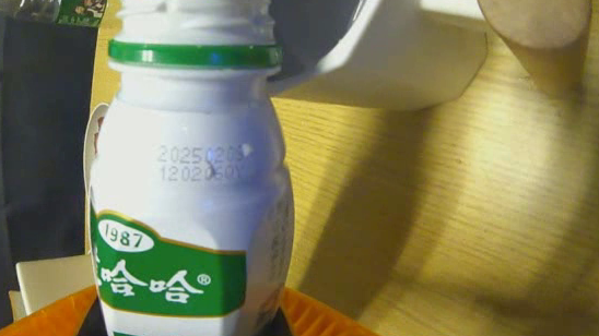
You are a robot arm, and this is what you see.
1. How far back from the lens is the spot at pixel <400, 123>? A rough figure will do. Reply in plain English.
The spot at pixel <400, 123> is at a depth of 182 millimetres.
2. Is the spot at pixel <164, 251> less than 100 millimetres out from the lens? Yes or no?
Yes.
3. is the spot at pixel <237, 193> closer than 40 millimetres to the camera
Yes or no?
No.
